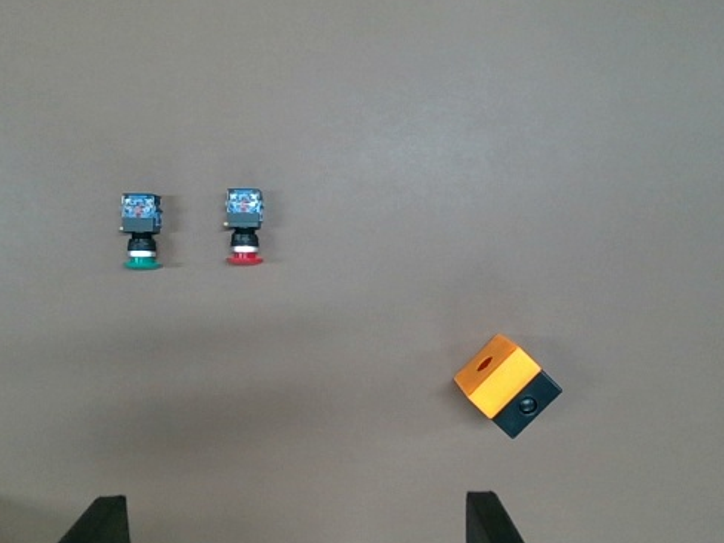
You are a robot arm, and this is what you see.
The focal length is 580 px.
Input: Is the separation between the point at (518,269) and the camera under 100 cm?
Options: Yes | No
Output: Yes
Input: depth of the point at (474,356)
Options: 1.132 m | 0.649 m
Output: 0.649 m
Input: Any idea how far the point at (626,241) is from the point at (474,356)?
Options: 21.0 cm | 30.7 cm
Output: 21.0 cm
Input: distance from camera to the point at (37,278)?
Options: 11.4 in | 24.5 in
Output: 24.5 in
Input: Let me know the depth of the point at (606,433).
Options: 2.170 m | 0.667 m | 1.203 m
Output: 0.667 m
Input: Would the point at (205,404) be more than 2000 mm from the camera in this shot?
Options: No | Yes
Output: No
